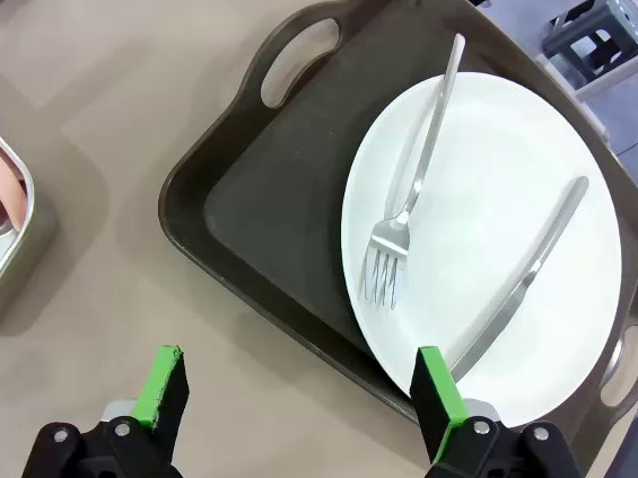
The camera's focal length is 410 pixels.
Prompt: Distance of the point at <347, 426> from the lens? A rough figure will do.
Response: 241 mm

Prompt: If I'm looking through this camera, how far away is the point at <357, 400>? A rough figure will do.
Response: 245 mm

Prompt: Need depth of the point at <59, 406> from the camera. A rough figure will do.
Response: 203 mm

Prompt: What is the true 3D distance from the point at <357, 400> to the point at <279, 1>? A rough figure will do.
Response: 283 mm

